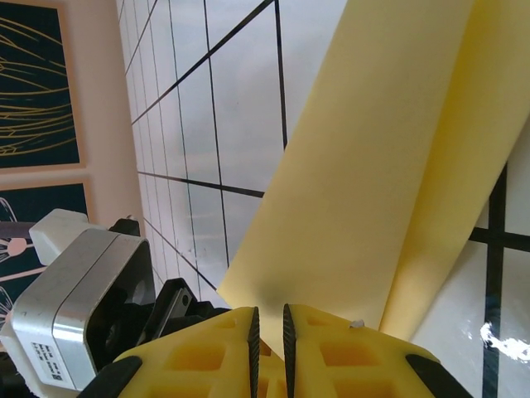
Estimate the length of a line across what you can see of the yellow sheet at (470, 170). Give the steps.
Actual size: about 1.9 cm
Edges: (429, 158), (496, 178)
Apparent size = sqrt((496 - 429)^2 + (178 - 158)^2) = 70 px
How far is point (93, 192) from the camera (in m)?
0.700
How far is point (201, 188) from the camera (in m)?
0.304
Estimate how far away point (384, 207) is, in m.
0.099
